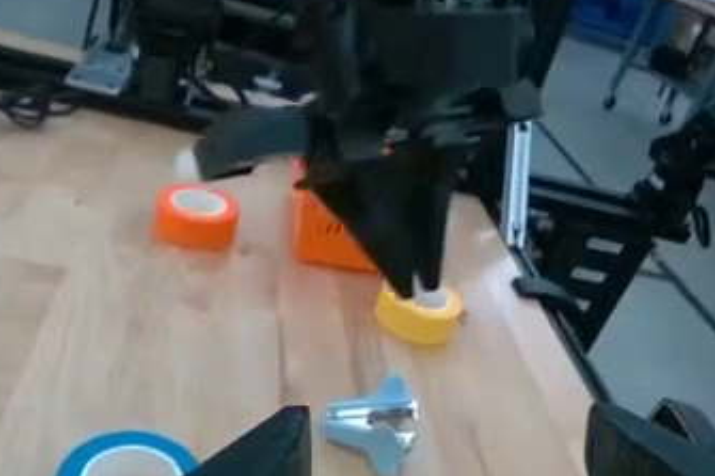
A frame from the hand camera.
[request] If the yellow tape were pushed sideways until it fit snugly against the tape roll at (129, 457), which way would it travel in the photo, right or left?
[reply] left
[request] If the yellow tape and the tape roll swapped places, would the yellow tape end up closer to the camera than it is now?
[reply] yes
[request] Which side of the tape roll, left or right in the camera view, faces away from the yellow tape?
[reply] left
